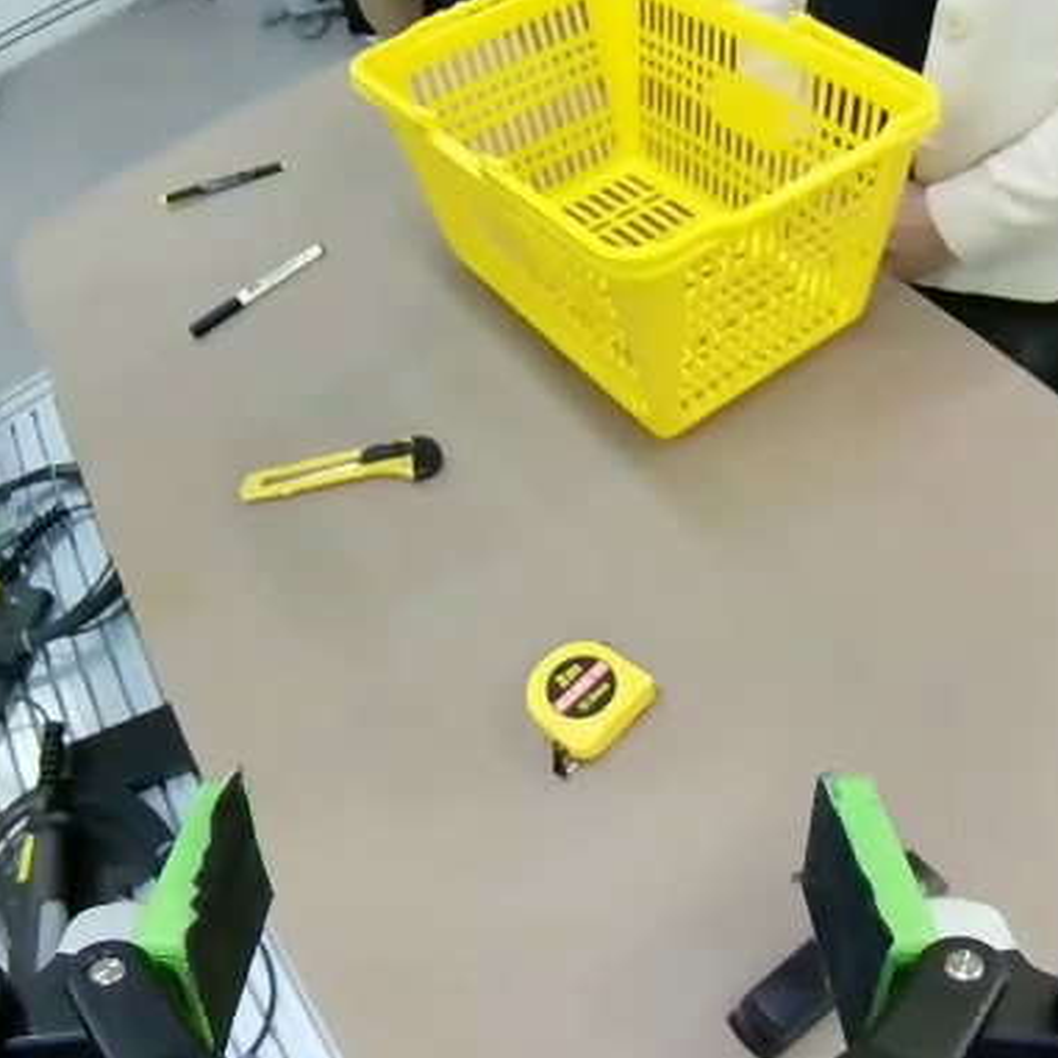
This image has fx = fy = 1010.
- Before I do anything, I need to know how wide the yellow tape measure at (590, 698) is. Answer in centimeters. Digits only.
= 6.4
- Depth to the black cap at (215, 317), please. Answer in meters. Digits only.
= 0.826
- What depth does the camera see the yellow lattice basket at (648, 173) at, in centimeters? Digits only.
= 83.0
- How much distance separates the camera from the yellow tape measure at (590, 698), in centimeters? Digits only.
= 53.1
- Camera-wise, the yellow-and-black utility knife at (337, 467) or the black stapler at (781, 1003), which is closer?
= black stapler
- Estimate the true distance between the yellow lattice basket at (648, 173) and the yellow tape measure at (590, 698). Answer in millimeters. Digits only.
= 489
